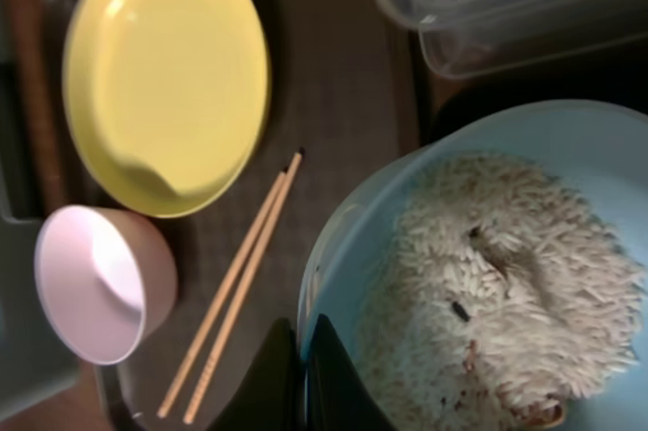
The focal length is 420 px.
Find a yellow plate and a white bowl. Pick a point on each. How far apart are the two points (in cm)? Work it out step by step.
Yellow plate: pixel (165, 66), depth ≈ 29.9 cm
White bowl: pixel (102, 259), depth ≈ 35.2 cm
Offset in the image plane ≈ 16.3 cm
Depth offset = 35.2 - 29.9 = 5.3 cm
Distance = sqrt(offset in the image plane^2 + depth offset^2) = sqrt(16.3^2 + 5.3^2) = 17.1 cm
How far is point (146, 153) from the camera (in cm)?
32.0
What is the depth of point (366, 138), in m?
0.242
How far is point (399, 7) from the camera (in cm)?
22.3
